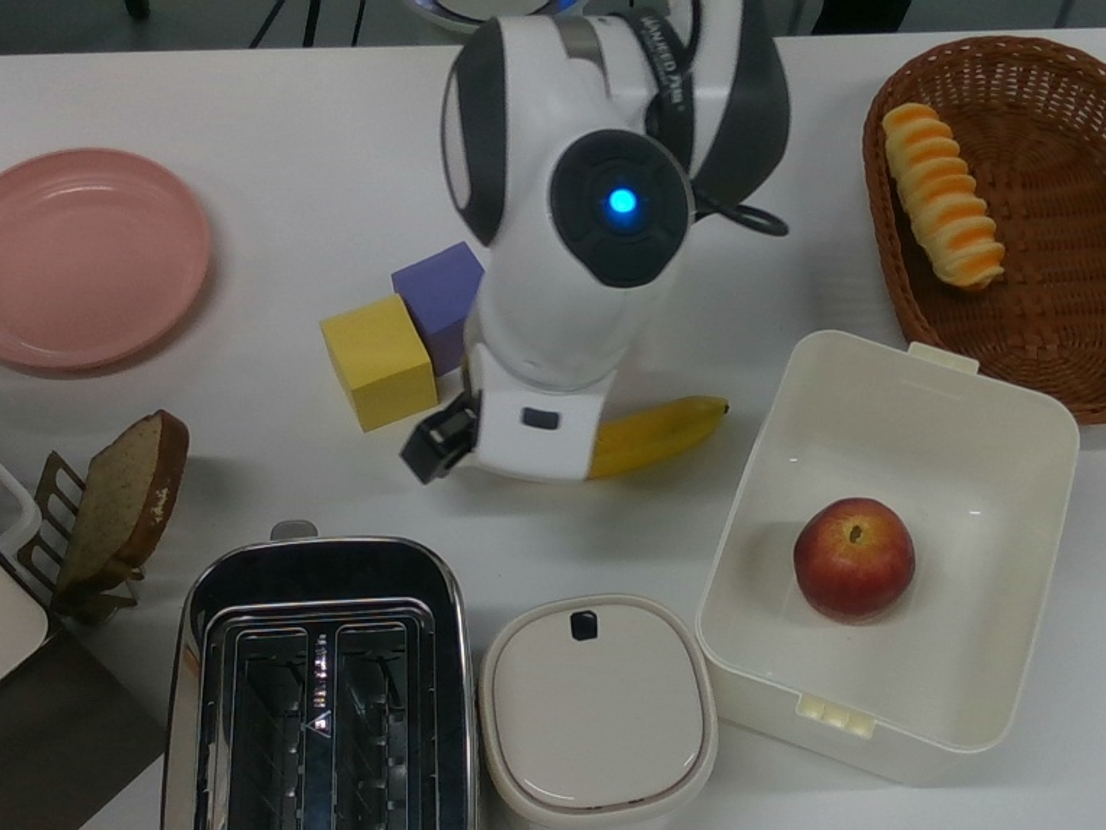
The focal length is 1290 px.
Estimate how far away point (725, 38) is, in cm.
65.7
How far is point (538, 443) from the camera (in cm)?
70.6
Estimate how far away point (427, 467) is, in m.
0.819
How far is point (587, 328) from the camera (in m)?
0.622
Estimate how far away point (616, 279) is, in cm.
59.0
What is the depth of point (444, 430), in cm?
79.7
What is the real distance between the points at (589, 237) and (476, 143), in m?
0.093
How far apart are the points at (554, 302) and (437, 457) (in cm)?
21.6
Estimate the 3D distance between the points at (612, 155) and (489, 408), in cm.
16.9
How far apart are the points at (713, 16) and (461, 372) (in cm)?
25.1
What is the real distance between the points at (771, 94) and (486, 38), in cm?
14.7
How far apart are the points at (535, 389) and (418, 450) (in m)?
0.138
